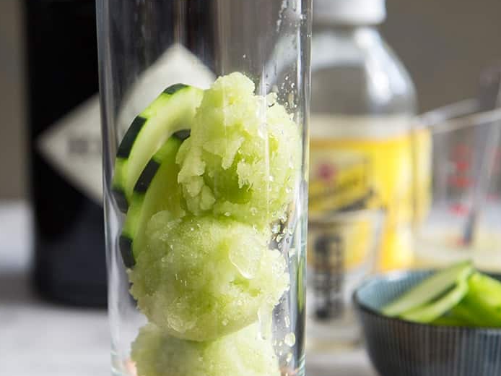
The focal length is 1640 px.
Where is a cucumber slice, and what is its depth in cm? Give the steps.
Pixel: (152, 136)
Edge pixels: (112, 194), (189, 86)
Span in pixels = √((189 − 112)² + (194 − 86)²) = 133 px
True span ≈ 3.8 cm
Depth = focal length × true span ÷ span in pixels = 1640 × 3.8 ÷ 133 = 46.9 cm
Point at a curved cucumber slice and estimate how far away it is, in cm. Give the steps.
Pixel: (151, 199)
Edge pixels: (123, 262), (177, 138)
Span in pixels = √((177 − 123)² + (262 − 138)²) = 135 px
True span ≈ 3.8 cm
Depth = focal length × true span ÷ span in pixels = 1640 × 3.8 ÷ 135 = 46.2 cm
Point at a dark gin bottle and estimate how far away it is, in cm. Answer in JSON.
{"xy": [77, 93], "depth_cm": 74.3}
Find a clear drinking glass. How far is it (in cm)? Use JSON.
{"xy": [204, 223], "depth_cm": 46.3}
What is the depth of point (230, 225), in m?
0.464
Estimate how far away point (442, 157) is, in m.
0.682
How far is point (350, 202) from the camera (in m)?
0.683
